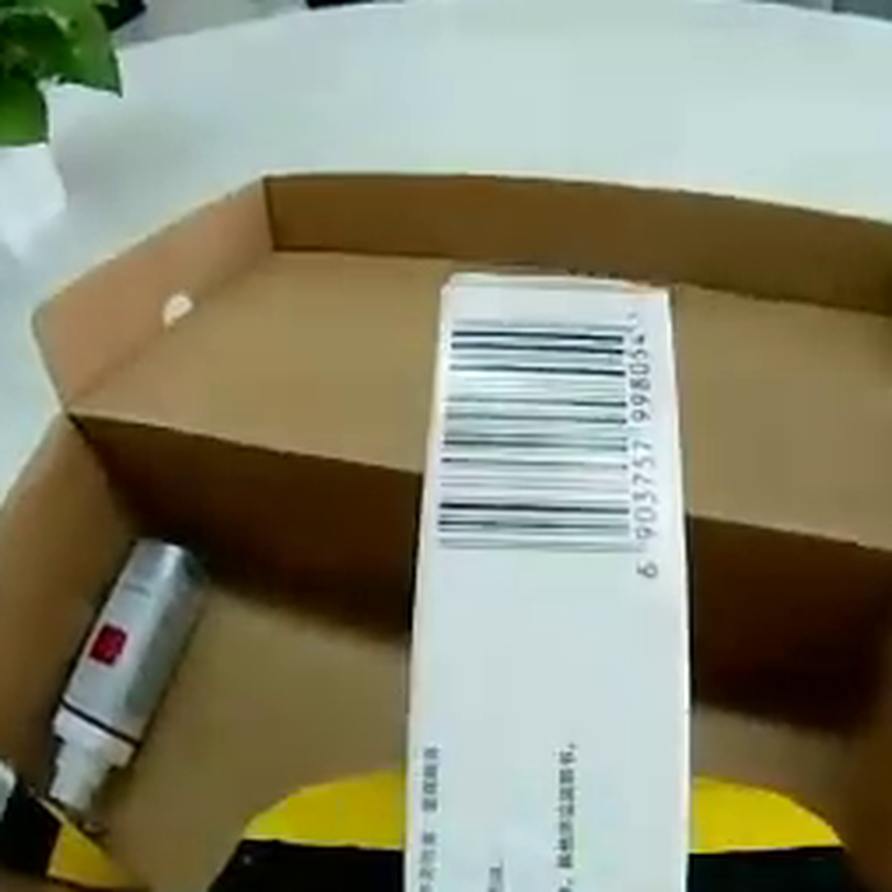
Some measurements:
Question: Which border of the image, right or left, is farther from the brown box at 239,365?
Answer: right

Question: To get the brown box at 239,365 out of the picture by the shortest sideways route, do I slide it left or right?
Answer: left

